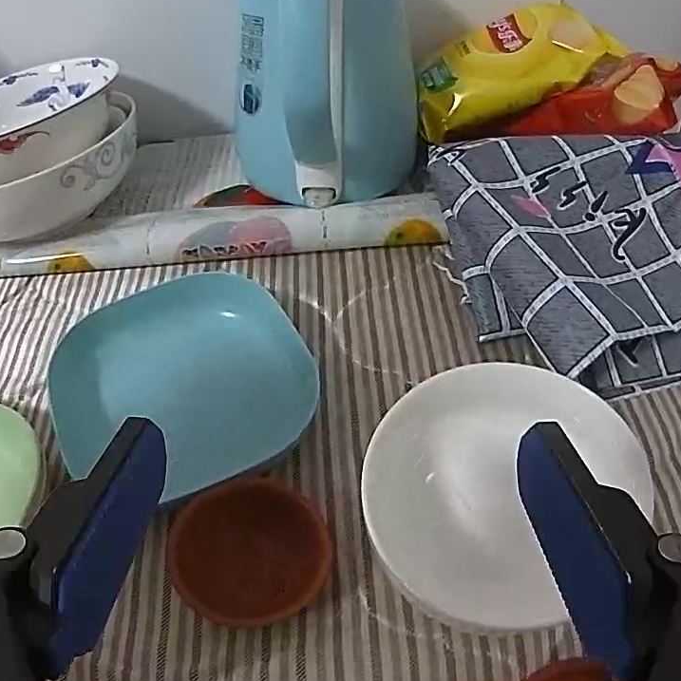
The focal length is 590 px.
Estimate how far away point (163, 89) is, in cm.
51.9
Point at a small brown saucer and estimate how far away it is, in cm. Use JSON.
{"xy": [250, 551], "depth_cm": 23.9}
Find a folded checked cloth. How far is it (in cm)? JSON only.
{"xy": [625, 247], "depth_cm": 34.2}
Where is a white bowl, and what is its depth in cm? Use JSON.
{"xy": [454, 484], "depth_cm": 25.1}
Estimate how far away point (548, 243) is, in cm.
31.9
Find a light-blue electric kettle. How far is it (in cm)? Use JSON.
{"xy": [321, 66], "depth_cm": 31.1}
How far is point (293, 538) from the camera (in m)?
0.238
